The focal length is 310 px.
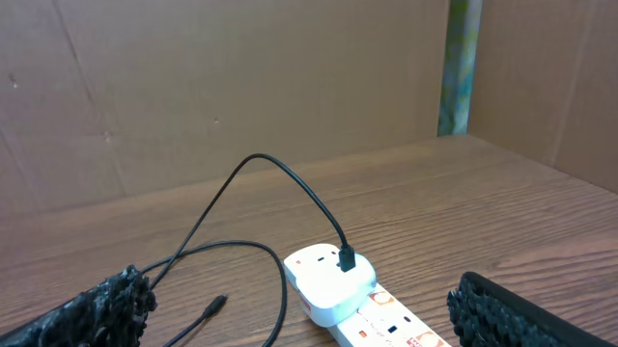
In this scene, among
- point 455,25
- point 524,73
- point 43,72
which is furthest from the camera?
point 455,25

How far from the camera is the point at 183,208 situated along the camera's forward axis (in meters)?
0.525

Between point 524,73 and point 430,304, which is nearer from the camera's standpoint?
point 430,304

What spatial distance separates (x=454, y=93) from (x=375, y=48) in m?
0.224

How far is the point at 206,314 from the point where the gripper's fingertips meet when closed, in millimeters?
263

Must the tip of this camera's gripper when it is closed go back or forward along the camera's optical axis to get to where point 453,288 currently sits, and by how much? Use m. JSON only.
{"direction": "forward", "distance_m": 0.222}

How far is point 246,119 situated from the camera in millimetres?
595

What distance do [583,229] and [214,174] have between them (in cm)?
57.6

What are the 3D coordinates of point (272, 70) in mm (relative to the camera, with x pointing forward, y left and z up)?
(575, 62, 186)

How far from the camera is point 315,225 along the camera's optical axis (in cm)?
44.5

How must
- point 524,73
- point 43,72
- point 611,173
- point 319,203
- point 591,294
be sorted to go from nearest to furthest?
point 319,203 < point 591,294 < point 611,173 < point 43,72 < point 524,73

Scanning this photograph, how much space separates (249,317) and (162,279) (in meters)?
0.132

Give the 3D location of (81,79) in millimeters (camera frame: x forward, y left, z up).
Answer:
(509, 369, 152)

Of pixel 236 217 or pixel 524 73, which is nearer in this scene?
pixel 236 217

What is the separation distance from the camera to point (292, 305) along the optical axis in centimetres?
32.0

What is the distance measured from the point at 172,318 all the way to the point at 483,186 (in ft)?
1.547

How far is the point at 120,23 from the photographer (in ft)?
1.621

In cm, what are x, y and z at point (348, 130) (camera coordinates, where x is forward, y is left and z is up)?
(65.4, -8.7, 8.6)

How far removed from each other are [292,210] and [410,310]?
9.25 inches

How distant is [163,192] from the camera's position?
58.7 centimetres

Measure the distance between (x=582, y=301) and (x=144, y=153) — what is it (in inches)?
25.26

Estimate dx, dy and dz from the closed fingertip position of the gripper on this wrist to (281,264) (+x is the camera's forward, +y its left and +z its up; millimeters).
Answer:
(281, 30, -77)

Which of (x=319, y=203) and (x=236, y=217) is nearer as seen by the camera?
(x=319, y=203)

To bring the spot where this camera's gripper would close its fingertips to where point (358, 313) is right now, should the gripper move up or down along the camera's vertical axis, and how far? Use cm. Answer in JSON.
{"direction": "down", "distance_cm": 8.8}

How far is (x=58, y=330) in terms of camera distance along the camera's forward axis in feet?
0.199

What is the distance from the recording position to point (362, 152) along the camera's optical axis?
0.674 meters

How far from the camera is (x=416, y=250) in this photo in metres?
0.376
